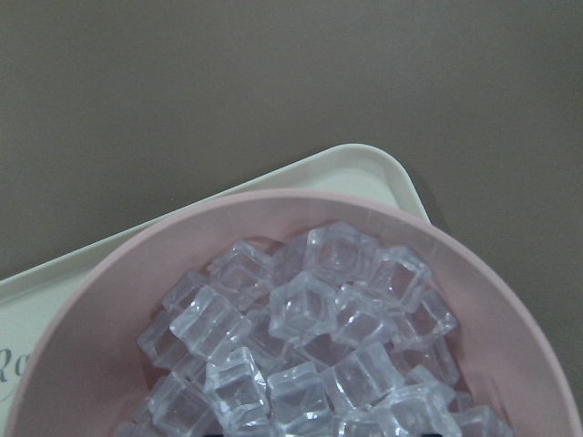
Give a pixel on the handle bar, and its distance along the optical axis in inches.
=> Handle bar not found.
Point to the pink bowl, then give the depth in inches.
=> (109, 300), 6.7 inches
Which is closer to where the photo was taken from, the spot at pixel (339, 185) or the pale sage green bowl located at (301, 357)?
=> Not in frame.
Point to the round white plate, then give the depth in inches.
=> Not in this picture.
